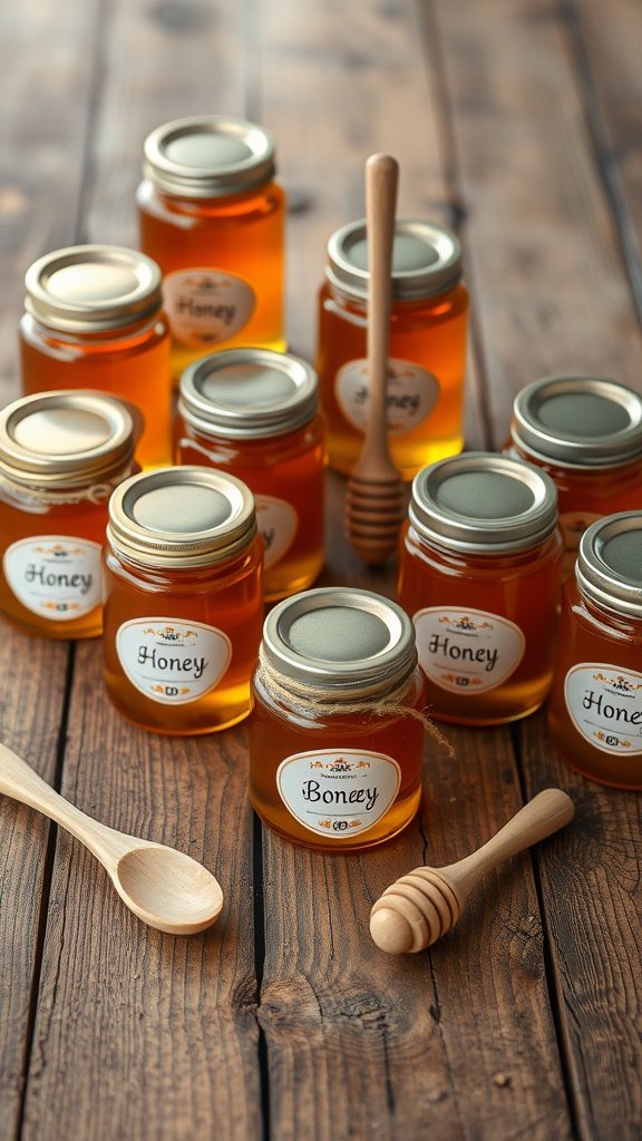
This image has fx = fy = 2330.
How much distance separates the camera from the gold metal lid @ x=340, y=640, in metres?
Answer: 0.901
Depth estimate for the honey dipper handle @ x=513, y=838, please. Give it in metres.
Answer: 0.918
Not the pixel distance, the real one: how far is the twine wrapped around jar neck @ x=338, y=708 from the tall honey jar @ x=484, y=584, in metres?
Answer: 0.102
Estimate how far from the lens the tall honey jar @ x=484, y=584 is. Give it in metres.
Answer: 0.950
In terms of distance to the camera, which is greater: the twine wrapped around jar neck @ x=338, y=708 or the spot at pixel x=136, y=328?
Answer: spot at pixel x=136, y=328
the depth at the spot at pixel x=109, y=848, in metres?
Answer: 0.908
